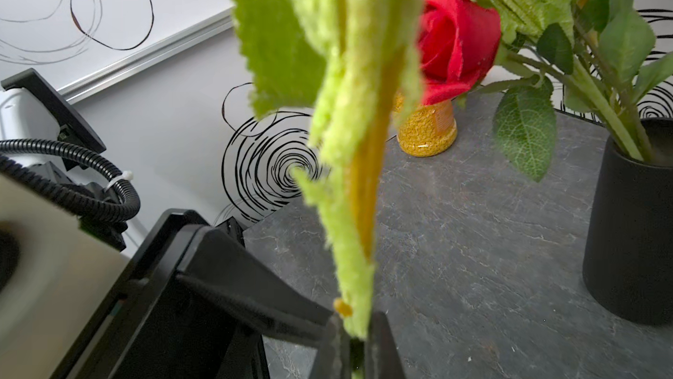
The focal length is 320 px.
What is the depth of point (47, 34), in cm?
52.3
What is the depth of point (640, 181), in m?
0.270
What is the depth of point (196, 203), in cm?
72.9
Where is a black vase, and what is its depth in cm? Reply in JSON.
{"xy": [651, 203], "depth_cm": 27.0}
